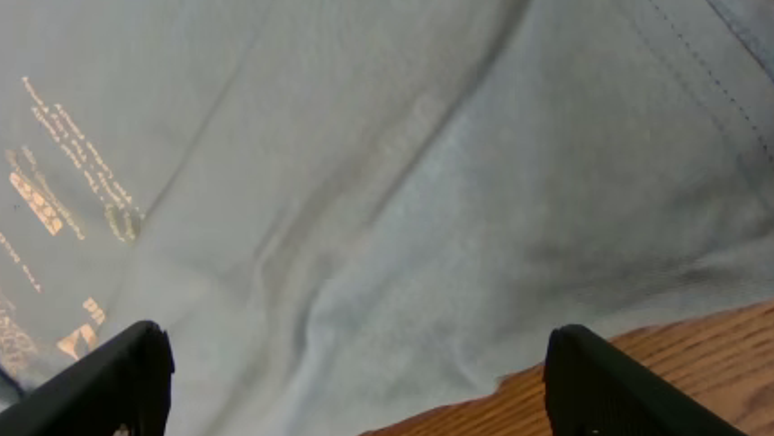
In the pointing direction, the distance still to close between the jaws and the cloth near (368, 94) is 11 centimetres.
